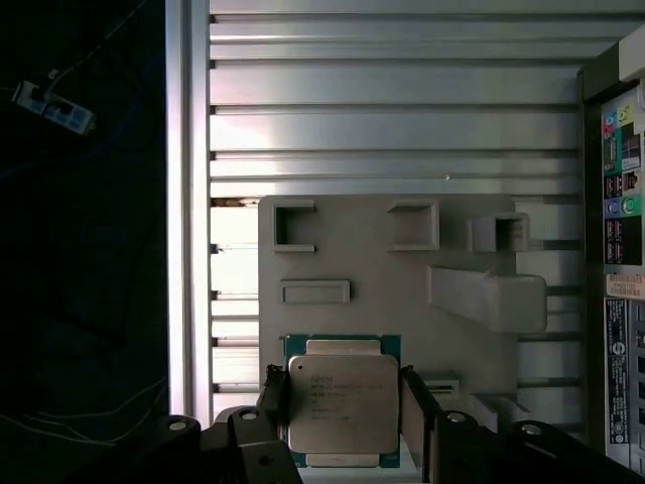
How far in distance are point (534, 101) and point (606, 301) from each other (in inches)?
7.01

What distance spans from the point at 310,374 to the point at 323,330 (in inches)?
7.11

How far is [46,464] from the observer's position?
1.16 meters

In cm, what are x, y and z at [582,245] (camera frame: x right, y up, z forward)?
(21.8, 0.3, 32.9)

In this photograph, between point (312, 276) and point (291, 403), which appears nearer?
point (291, 403)

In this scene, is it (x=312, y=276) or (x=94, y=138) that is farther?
(x=94, y=138)

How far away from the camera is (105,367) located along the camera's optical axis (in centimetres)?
115.1

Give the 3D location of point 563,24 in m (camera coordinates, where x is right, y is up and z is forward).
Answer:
(0.210, 0.194, 0.340)

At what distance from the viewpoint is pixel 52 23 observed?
1.16 metres

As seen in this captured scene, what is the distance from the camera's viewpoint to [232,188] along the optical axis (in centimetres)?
34.0

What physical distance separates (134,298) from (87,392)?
0.31 meters

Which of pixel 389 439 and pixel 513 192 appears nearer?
pixel 389 439

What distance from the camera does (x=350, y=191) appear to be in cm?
34.0

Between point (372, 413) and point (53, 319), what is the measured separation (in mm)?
1281

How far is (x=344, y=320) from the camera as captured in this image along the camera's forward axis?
33.2 centimetres

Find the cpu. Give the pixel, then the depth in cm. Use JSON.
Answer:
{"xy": [341, 403], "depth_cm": 15.1}

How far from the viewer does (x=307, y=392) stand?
0.15 m

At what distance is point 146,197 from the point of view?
1.16 metres
